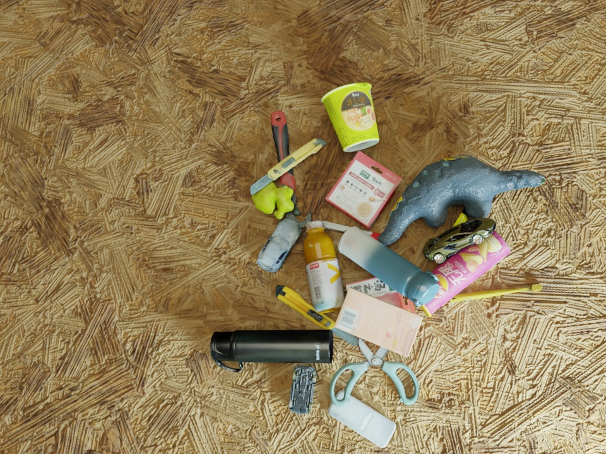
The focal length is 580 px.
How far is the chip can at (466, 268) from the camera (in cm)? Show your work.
Edges: (421, 307), (505, 242)
Physical size across the line of sight ~ 21.5 cm
Size in pixels = sqrt((505 - 421)**2 + (307 - 242)**2) = 106 px
Distance from the camera = focal length * physical size / size in pixels = 580 * 21.5 / 106 = 117.6 cm
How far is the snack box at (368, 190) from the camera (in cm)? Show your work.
Edges: (380, 164), (346, 214)
Physical size across the line of sight ~ 13.0 cm
Size in pixels = sqrt((380 - 346)**2 + (214 - 164)**2) = 60 px
Distance from the camera = focal length * physical size / size in pixels = 580 * 13.0 / 60 = 125.7 cm
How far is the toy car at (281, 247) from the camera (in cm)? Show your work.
Edges: (295, 219), (263, 270)
Physical size across the line of sight ~ 12.7 cm
Size in pixels = sqrt((295 - 263)**2 + (270 - 219)**2) = 60 px
Distance from the camera = focal length * physical size / size in pixels = 580 * 12.7 / 60 = 122.8 cm
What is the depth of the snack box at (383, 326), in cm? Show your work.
Edges: (341, 306), (416, 336)
Physical size across the line of sight ~ 15.8 cm
Size in pixels = sqrt((416 - 341)**2 + (336 - 306)**2) = 81 px
Distance from the camera = focal length * physical size / size in pixels = 580 * 15.8 / 81 = 113.1 cm
